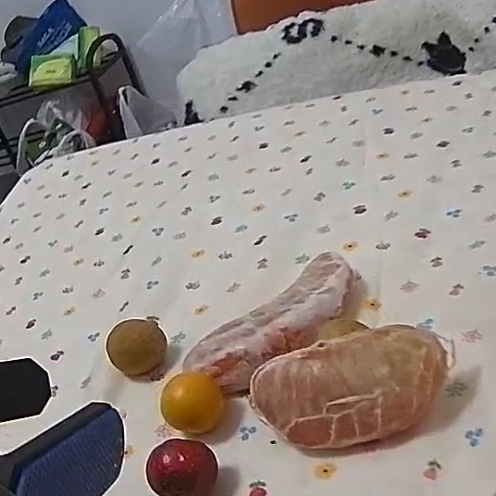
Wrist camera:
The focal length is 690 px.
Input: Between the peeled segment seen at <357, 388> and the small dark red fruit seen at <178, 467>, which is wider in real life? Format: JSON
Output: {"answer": "peeled segment"}
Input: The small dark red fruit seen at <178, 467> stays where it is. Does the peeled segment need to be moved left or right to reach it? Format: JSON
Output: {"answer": "left"}
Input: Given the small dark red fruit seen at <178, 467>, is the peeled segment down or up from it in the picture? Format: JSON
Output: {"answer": "up"}
